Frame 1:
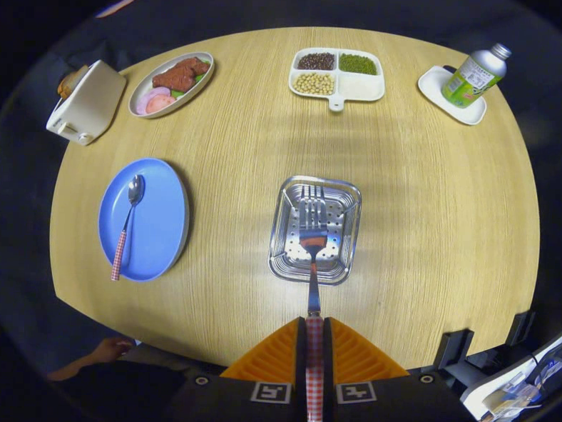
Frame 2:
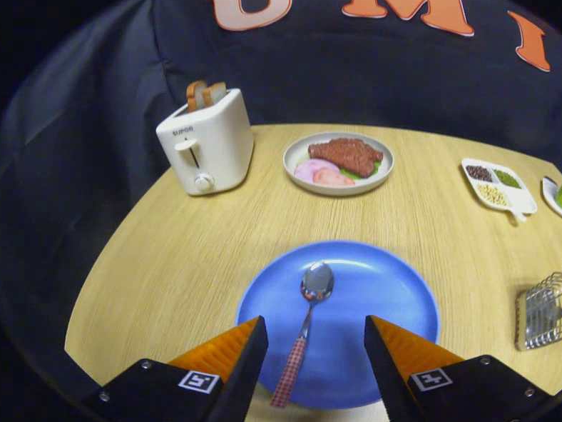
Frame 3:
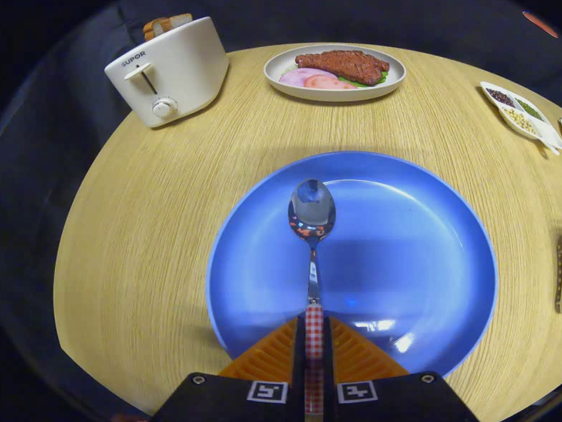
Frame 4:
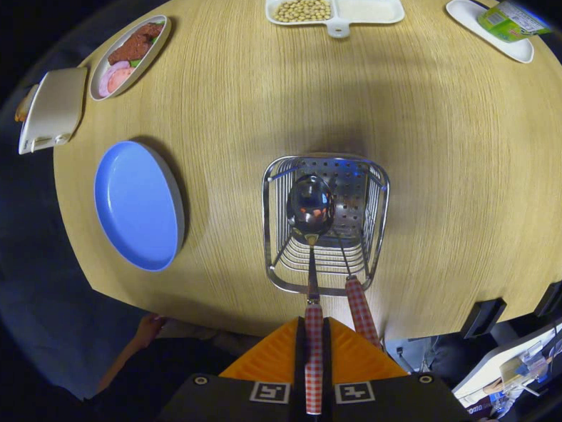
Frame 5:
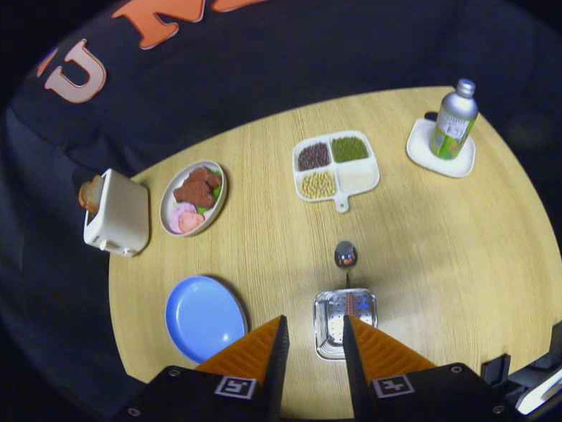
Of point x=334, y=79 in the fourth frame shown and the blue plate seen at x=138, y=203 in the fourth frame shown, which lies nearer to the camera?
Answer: Point x=334, y=79 in the fourth frame shown is closer.
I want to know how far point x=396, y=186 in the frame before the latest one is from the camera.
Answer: Roughly 21.1 cm.
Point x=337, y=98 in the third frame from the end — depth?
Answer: Close to 23.2 cm.
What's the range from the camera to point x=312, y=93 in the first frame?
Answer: Approximately 32.1 cm.
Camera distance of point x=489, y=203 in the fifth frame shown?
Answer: Estimated at 28.8 cm.
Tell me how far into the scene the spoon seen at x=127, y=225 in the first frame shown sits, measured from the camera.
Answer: The spoon seen at x=127, y=225 in the first frame shown sits about 33.8 cm away.
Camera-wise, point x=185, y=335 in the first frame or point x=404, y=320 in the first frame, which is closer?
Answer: Going with point x=404, y=320 in the first frame.
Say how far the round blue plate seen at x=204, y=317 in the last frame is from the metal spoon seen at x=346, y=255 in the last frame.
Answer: 30.5 cm or so.
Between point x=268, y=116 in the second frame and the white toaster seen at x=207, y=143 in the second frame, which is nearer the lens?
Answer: The white toaster seen at x=207, y=143 in the second frame, I think.
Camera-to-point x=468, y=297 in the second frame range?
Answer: Estimated at 19.0 cm.
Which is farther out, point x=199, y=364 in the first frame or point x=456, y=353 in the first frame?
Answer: Point x=199, y=364 in the first frame is the more distant one.
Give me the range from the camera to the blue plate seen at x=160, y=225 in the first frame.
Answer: It's roughly 32.6 cm from the lens.
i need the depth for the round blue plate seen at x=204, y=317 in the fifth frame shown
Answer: Estimated at 39.6 cm.
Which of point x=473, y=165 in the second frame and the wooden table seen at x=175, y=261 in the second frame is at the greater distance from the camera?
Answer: Point x=473, y=165 in the second frame.
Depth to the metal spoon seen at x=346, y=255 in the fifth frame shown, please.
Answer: About 33.7 cm from the camera.
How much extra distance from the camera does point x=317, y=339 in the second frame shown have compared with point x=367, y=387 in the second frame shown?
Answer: That's about 5.4 cm.
